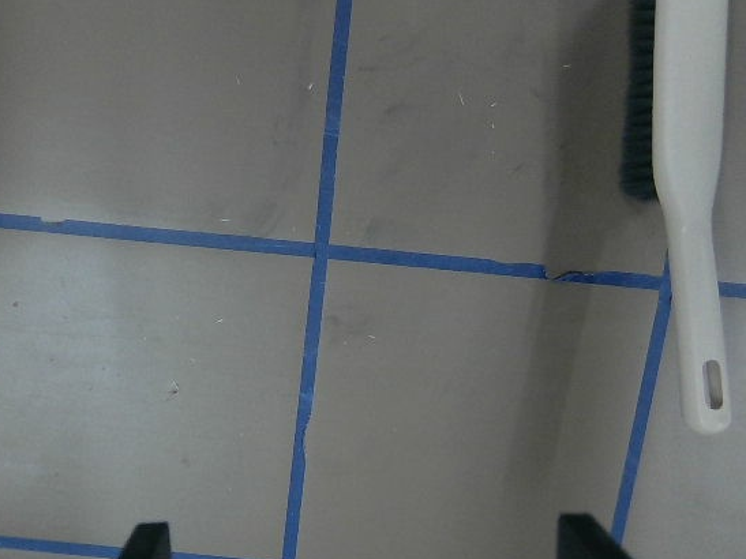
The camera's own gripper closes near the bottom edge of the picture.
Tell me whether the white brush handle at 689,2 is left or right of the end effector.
right

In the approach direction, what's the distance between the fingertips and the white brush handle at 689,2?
approximately 8.2 inches

